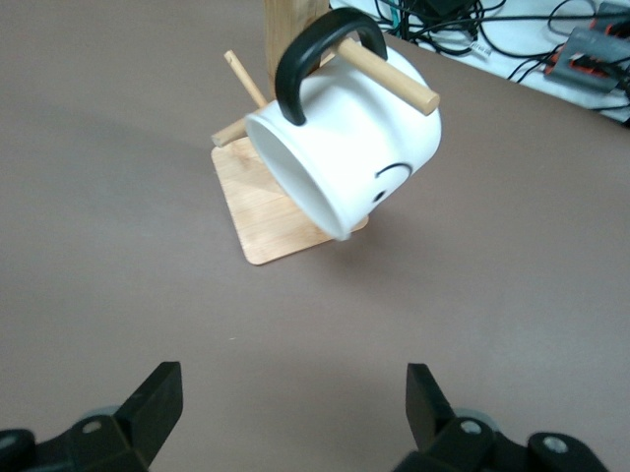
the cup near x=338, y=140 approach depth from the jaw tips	4 cm
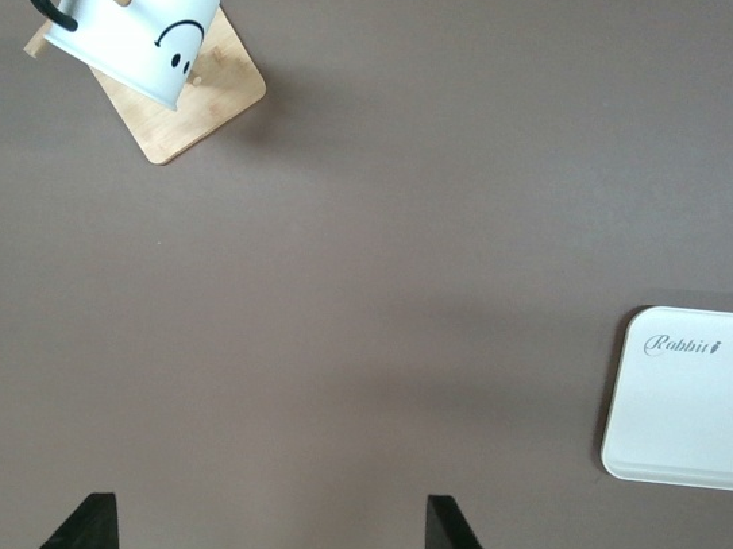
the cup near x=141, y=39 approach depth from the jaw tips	19 cm
